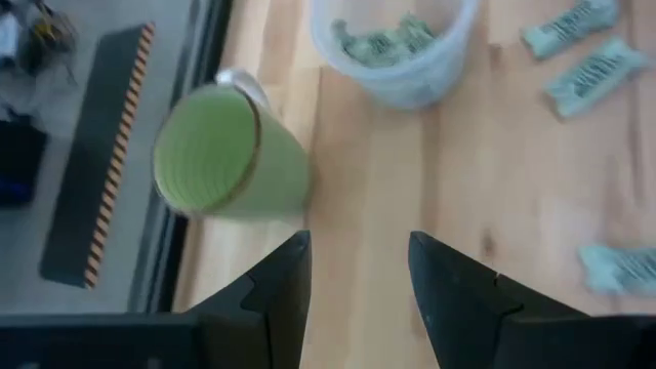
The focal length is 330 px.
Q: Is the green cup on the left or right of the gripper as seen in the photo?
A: Left.
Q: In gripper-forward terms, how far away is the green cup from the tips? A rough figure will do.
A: 5 inches.
